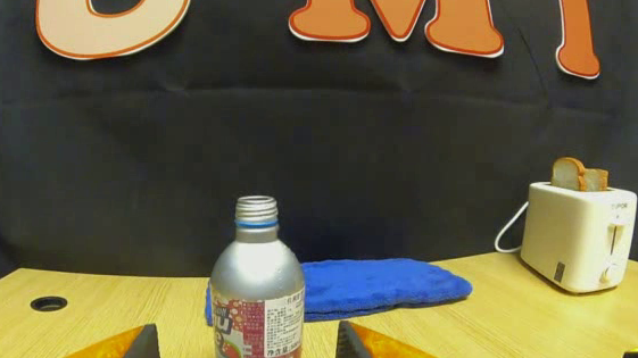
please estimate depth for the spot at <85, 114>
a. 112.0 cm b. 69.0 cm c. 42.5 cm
c
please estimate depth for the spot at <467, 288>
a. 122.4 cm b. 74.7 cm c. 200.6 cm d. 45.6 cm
d
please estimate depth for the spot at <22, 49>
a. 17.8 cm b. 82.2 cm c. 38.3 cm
c
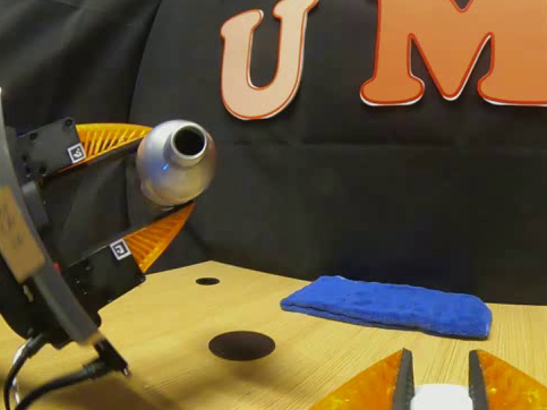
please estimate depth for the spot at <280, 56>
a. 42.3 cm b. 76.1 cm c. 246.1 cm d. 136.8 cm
b
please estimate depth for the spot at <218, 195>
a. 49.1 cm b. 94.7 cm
b
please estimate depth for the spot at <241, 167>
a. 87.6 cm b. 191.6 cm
a
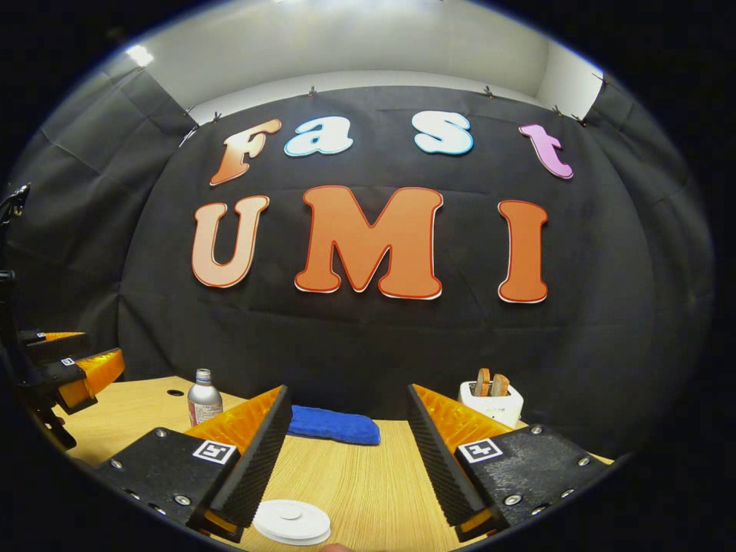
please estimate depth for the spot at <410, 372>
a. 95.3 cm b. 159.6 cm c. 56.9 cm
c
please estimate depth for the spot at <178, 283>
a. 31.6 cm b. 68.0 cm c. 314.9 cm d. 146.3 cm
b
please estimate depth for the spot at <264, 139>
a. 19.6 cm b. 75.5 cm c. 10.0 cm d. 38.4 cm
b
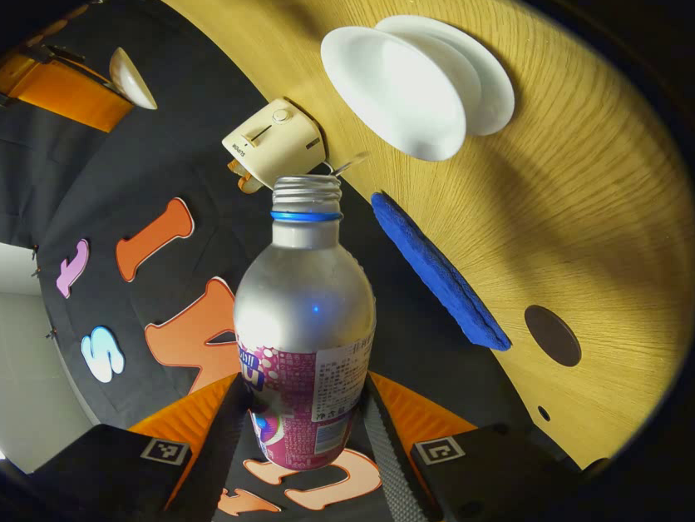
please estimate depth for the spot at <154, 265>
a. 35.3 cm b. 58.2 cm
b
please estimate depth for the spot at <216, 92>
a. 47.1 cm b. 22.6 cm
a
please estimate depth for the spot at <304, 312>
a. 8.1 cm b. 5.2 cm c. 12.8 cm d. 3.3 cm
a
